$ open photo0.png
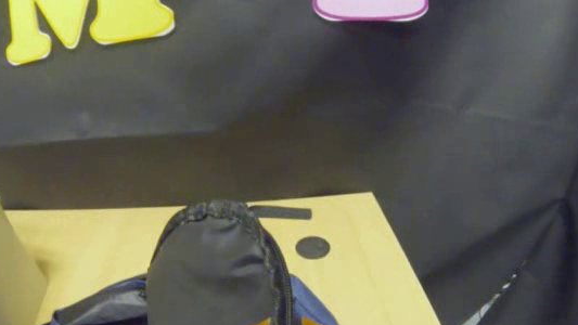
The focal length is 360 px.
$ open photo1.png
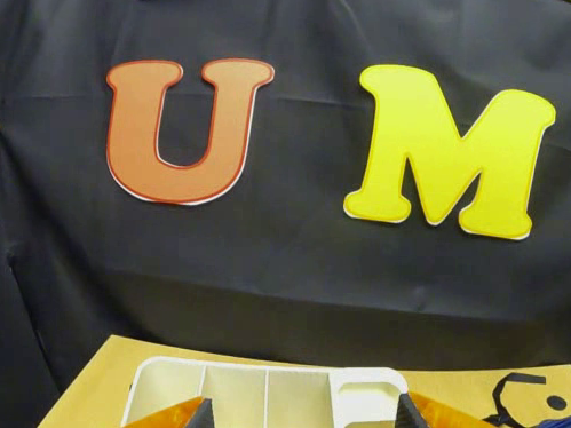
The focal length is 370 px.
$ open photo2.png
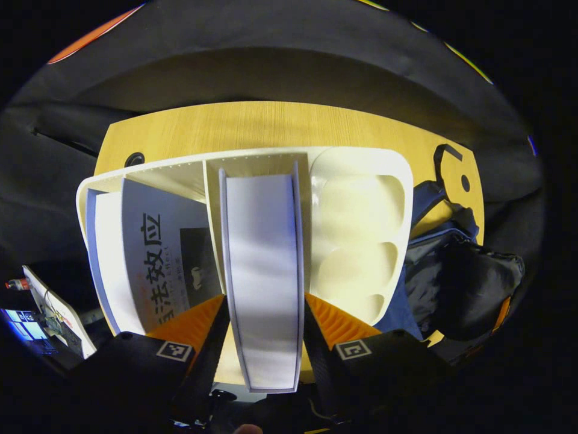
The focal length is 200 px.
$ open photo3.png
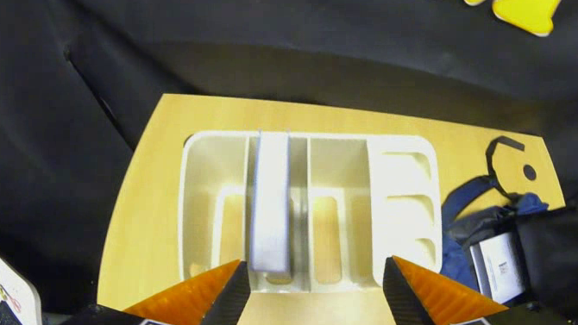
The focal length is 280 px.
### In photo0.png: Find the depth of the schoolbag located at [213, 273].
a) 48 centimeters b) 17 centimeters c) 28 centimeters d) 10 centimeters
b

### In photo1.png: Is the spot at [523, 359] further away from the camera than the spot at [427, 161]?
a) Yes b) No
a

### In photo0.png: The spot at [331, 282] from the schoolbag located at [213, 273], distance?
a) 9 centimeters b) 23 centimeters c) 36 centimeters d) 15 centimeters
c

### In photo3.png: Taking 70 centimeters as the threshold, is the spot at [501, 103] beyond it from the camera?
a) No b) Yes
a

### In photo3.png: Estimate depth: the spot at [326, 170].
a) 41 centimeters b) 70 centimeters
a

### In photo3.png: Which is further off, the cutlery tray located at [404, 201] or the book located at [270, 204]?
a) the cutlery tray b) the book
a

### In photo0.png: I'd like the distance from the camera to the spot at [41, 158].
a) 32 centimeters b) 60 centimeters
b

